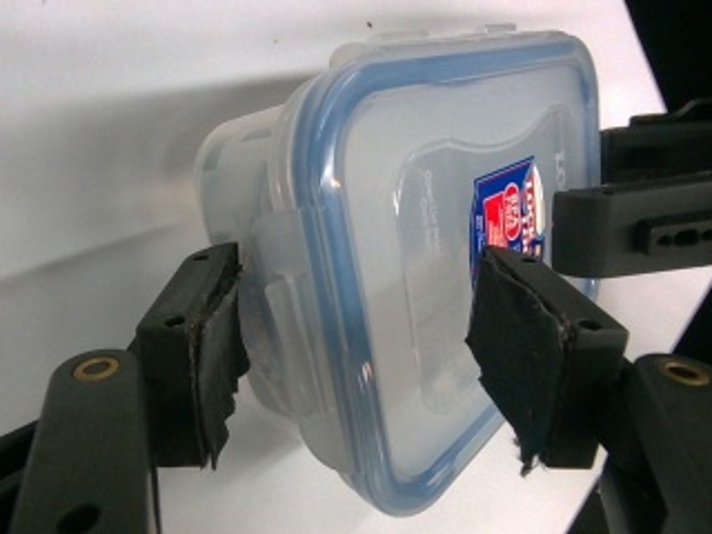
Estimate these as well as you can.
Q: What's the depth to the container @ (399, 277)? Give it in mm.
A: 94 millimeters
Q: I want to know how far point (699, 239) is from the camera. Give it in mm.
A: 136 millimeters
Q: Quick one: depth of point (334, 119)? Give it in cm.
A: 8 centimeters
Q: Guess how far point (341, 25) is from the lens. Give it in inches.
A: 7 inches
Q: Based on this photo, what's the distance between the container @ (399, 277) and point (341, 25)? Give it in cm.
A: 13 centimeters
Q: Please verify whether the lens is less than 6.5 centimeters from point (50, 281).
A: no
